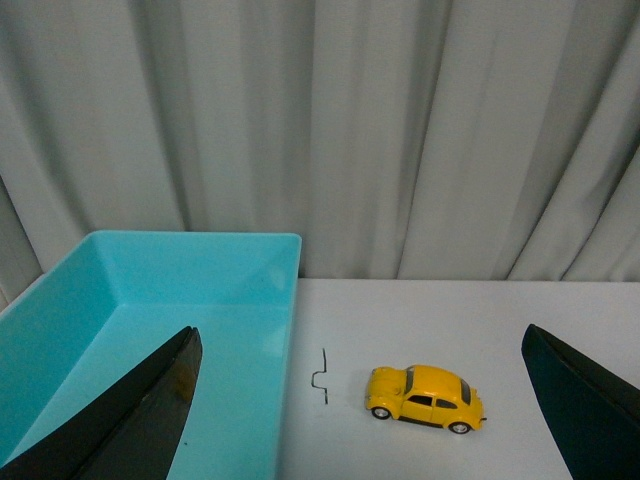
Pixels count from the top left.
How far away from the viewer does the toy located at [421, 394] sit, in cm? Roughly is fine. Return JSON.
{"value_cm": 35}
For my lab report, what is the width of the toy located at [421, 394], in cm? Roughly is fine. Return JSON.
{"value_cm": 5}
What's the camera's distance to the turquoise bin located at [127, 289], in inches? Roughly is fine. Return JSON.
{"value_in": 19}
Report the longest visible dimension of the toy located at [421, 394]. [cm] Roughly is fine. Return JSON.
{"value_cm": 10}
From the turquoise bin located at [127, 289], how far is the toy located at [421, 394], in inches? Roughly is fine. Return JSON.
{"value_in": 14}
